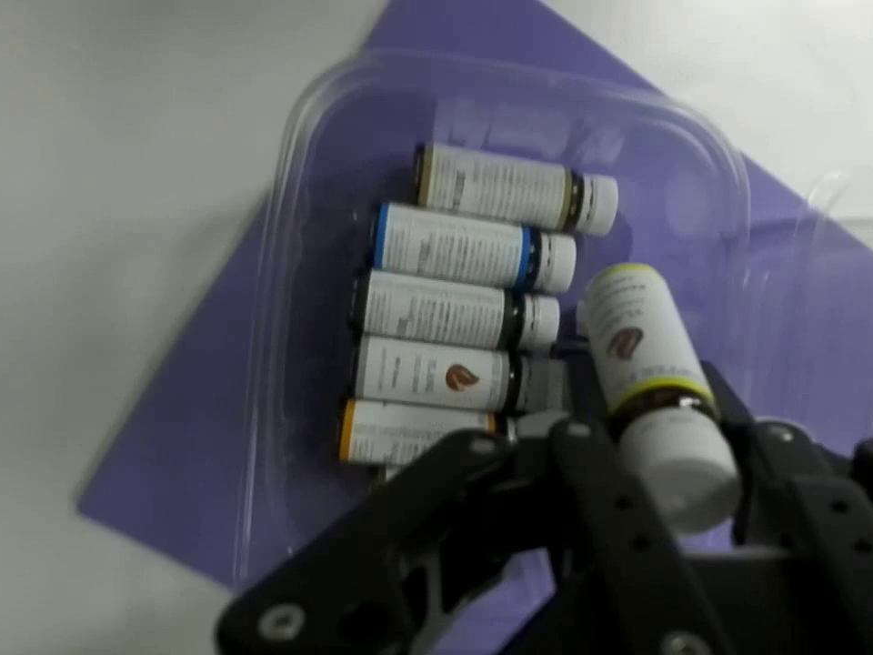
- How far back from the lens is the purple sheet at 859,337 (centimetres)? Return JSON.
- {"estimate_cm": 29.7}
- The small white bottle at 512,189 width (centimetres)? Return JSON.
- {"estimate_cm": 2.3}
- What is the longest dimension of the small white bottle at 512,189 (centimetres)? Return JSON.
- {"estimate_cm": 7.6}
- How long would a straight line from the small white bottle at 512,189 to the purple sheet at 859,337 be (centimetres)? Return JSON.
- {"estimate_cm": 17.2}
